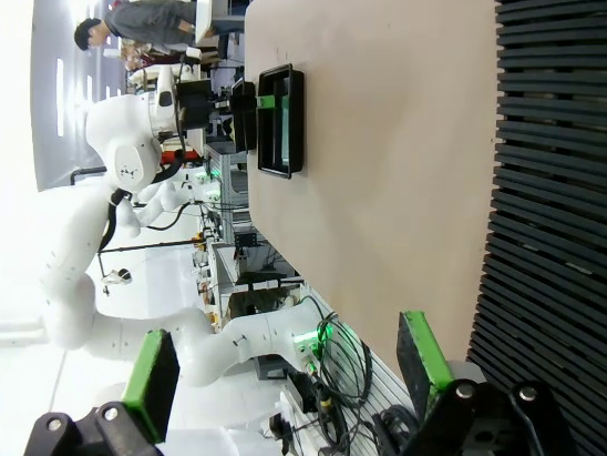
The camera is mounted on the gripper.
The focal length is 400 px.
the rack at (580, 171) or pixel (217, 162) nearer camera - The rack at (580, 171)
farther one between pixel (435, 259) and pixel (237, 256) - Pixel (237, 256)
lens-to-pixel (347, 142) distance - 50.8 cm
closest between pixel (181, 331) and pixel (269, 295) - Pixel (181, 331)
